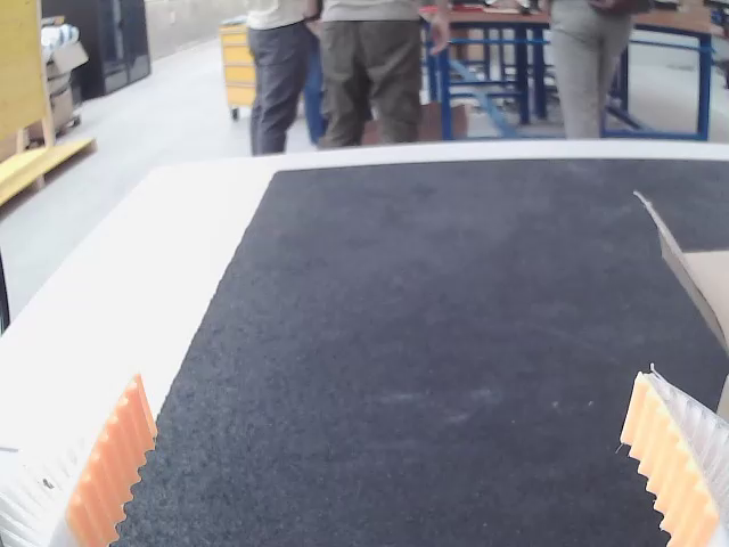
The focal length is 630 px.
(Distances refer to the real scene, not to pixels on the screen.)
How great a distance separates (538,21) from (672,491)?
2.965 m

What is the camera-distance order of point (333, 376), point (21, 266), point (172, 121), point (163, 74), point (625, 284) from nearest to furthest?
point (333, 376), point (625, 284), point (21, 266), point (172, 121), point (163, 74)

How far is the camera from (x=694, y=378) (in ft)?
1.411

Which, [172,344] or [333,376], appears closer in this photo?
[333,376]

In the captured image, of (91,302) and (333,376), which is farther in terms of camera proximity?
(91,302)

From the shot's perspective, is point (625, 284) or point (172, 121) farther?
point (172, 121)

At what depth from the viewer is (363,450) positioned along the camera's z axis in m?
0.394

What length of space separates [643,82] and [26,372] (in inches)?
236.76

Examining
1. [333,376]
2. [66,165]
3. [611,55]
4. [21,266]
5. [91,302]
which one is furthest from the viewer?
[66,165]

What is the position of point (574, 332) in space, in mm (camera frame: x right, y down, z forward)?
(151, 39, 504)

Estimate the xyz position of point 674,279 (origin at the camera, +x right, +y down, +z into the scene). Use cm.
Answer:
(28.3, -0.5, 57.6)

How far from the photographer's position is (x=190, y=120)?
5044mm

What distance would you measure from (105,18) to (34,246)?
490.3 cm

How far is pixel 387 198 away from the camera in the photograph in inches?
32.20

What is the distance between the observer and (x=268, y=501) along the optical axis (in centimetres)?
35.5

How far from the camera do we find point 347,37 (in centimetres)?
203.9

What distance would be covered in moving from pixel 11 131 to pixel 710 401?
5067 mm

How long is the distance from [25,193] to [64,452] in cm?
448.2

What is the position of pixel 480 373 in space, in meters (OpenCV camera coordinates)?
(0.065, 0.066, 0.463)

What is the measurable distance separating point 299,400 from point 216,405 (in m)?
0.063

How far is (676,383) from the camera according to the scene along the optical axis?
0.428 meters

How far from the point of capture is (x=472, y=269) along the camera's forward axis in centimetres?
62.0

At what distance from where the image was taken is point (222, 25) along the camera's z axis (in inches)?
179.19
